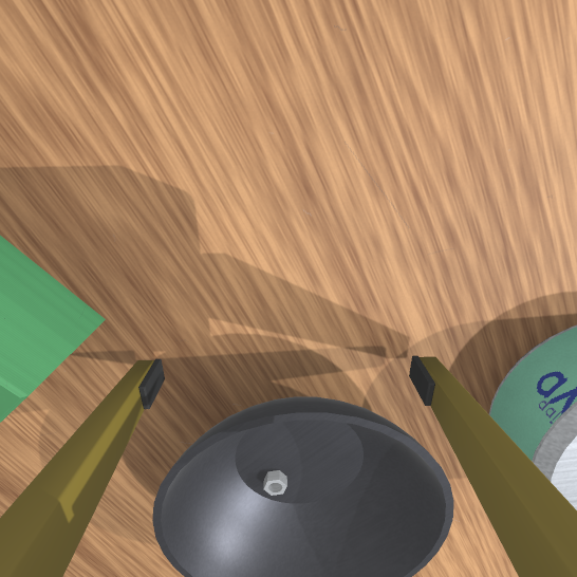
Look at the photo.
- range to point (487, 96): 10 centimeters
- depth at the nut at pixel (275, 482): 15 centimeters
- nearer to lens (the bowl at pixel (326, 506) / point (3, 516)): Point (3, 516)
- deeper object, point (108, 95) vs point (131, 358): Point (131, 358)
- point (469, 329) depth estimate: 14 centimeters
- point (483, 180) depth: 11 centimeters
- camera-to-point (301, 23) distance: 9 centimeters
